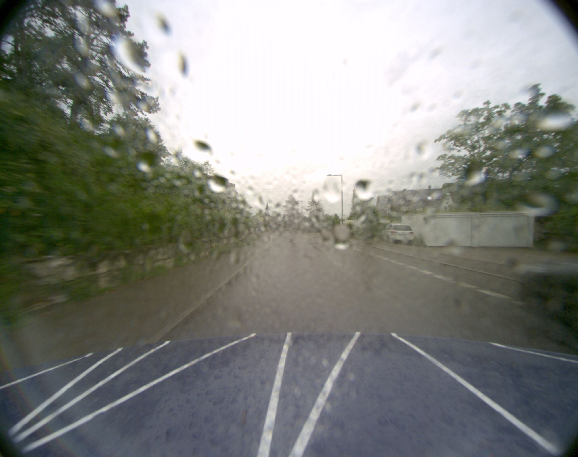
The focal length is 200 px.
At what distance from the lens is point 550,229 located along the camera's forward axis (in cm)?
1210

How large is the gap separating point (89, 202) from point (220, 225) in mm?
8455

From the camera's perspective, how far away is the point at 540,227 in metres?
13.0

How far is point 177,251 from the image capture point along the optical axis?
26.0 feet

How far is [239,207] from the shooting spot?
3291 cm

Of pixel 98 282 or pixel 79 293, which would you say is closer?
pixel 79 293

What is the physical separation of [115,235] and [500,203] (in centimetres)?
2236

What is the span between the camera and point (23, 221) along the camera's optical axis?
16.0 ft

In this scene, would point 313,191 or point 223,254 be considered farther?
point 313,191

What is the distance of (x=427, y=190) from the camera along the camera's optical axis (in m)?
49.3

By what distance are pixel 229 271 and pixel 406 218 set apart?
17.4 m

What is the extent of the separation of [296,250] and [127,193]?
10162mm

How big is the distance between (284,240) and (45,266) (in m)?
23.2

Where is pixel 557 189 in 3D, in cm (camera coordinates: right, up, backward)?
(1692, 260, -1287)

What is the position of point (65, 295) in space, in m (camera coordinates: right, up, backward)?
(-4.45, -1.27, -4.01)

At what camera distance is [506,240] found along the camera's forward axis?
44.1ft

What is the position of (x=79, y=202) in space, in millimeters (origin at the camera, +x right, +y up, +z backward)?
(-5527, 741, -5333)

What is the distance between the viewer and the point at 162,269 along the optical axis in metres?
6.96

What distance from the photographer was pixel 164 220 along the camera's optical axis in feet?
24.2

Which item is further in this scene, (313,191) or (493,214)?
(313,191)

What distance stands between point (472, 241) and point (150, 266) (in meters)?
18.5

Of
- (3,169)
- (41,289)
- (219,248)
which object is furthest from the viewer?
(219,248)

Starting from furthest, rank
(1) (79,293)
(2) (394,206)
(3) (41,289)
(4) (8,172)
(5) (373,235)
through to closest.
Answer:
(2) (394,206)
(5) (373,235)
(4) (8,172)
(1) (79,293)
(3) (41,289)
